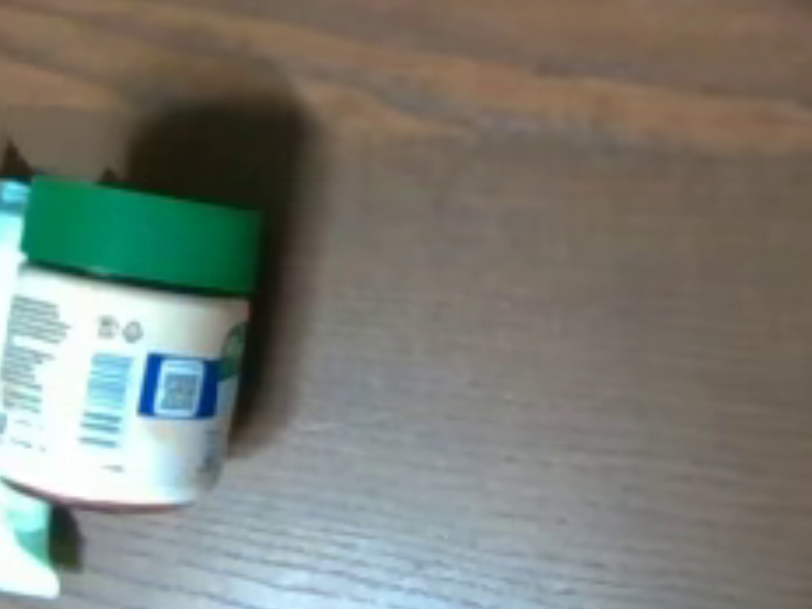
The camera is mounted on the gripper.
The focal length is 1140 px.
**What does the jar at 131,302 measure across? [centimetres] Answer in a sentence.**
The width across the jar at 131,302 works out to 6 centimetres.

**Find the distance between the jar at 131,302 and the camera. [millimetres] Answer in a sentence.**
In this image, the depth of the jar at 131,302 is roughly 293 millimetres.

